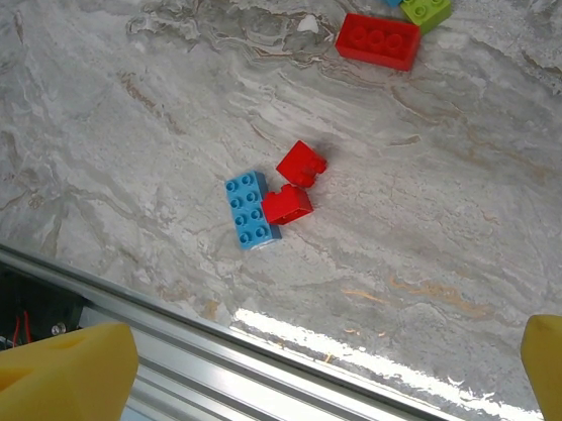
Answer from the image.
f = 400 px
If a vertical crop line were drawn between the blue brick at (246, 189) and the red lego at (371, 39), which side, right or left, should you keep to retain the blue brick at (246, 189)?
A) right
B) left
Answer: B
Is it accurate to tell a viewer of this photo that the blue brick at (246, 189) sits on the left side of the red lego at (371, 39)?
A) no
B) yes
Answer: B
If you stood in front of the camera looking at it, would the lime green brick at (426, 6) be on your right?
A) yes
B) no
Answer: B
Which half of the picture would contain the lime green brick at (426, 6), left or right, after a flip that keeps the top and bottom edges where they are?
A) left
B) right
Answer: A
